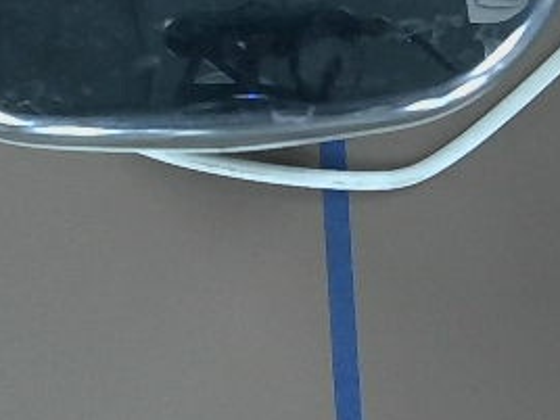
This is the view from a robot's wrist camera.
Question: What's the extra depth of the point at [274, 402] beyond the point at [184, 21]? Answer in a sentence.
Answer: Depth difference is 7.4in.

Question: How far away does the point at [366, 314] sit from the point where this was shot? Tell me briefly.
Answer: About 14.9in from the camera.

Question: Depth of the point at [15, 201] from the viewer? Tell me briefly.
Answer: Around 14.5in.

